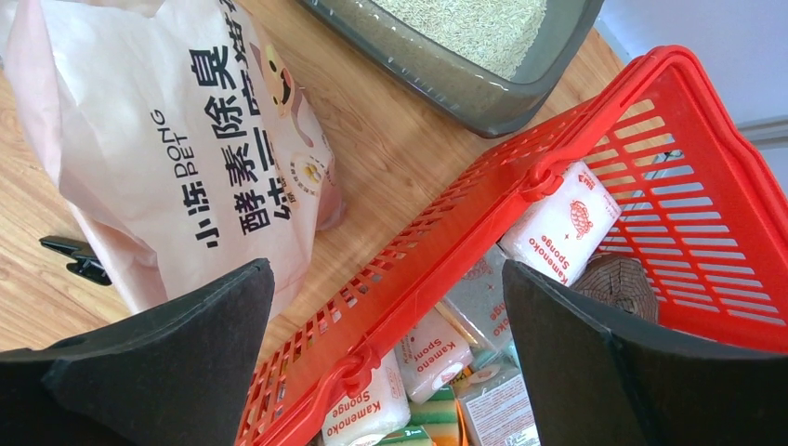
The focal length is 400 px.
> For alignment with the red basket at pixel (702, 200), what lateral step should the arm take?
right: 0.263 meters
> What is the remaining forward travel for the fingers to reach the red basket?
approximately 0.141 meters
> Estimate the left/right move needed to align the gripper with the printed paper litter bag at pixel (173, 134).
left: 0.096 meters
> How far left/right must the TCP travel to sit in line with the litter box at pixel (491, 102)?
right: 0.102 meters
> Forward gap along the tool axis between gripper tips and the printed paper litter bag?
approximately 0.068 meters
